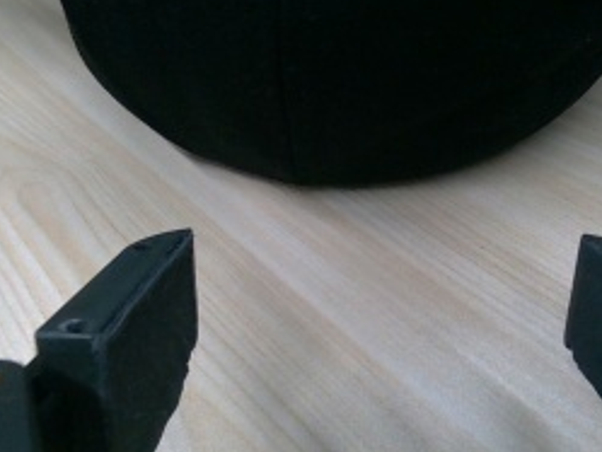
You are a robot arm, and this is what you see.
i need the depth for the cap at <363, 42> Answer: 11.4 cm.
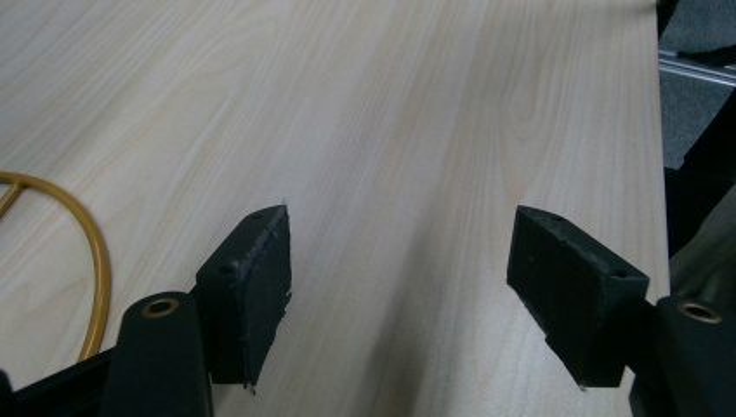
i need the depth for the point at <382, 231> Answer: 17.2 cm.
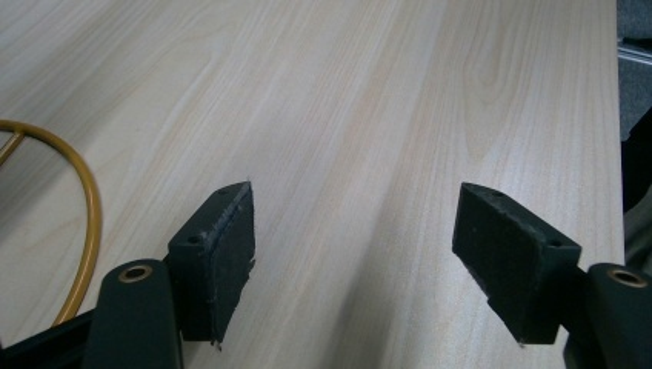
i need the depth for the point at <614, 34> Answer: 21.0 cm.
